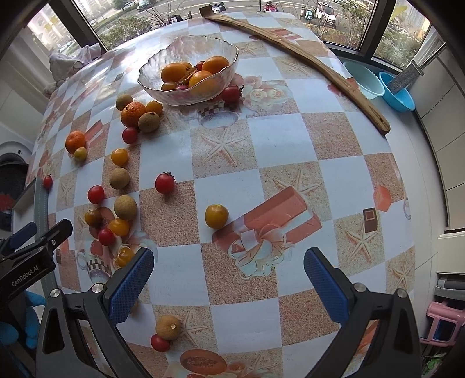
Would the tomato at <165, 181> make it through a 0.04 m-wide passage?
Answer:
Yes.
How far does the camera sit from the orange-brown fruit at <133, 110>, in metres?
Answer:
0.178
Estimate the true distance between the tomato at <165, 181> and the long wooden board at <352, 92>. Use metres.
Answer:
0.267
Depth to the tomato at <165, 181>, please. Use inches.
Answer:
6.5
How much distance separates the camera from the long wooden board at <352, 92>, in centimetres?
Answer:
16.9
